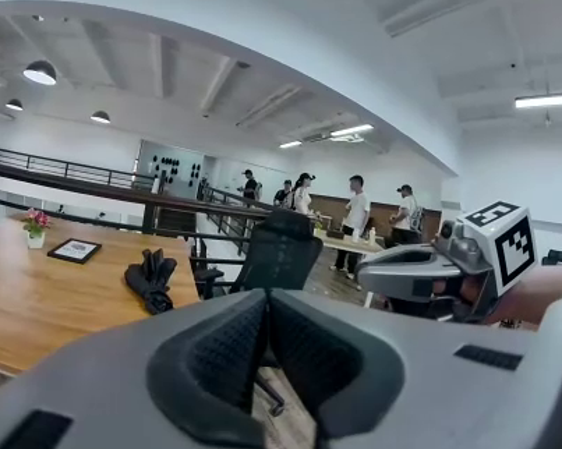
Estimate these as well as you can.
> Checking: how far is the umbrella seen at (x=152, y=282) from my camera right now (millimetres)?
542 millimetres
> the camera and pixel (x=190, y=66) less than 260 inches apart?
Yes
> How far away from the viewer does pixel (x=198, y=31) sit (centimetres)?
98.4 centimetres
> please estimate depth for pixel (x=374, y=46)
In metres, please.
1.812 metres
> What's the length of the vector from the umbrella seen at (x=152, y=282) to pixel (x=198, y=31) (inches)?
60.5 inches
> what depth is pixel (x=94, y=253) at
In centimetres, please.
67.0 centimetres
